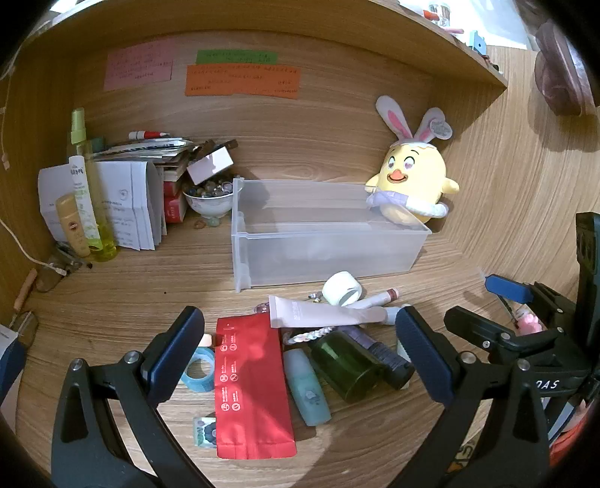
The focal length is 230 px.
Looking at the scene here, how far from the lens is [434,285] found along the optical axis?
0.994 ft

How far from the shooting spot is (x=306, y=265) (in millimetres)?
262

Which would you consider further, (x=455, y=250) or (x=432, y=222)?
(x=432, y=222)

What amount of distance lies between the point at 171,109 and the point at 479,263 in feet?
2.144

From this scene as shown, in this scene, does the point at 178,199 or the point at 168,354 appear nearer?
the point at 168,354

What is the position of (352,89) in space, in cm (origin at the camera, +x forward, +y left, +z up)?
(38.5, -10.8, 31.2)

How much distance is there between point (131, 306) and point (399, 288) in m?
0.343

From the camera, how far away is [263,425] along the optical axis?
11.9cm

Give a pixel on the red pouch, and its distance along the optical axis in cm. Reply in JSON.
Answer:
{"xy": [251, 387], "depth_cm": 14.2}

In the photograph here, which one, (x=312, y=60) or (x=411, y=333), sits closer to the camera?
(x=411, y=333)

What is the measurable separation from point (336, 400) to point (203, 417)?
0.367 feet

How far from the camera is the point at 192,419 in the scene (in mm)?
128

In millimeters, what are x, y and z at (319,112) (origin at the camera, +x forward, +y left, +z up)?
(401, -38, 256)

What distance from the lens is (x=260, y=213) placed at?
37.9 cm

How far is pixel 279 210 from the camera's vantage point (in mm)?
385

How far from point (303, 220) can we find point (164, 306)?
27.0cm

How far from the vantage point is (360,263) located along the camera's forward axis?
28.4 centimetres

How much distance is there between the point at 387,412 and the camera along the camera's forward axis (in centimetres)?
15.0
